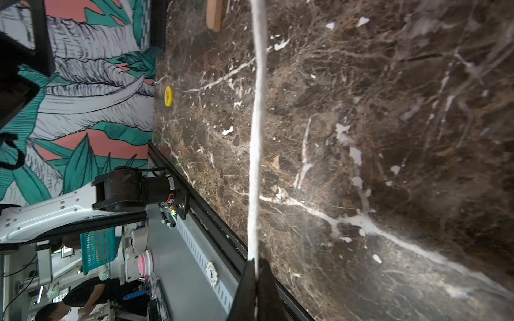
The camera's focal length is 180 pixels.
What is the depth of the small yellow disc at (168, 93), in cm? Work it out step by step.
True size ≈ 5.1 cm
Edges: (168, 86), (168, 106)
Size in pixels = 106 - 86 = 20 px
Distance = focal length · true size / size in pixels = 180 · 5.1 / 20 = 45.9 cm
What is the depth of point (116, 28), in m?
0.54
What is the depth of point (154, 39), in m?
0.49
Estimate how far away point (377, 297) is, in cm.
14.1
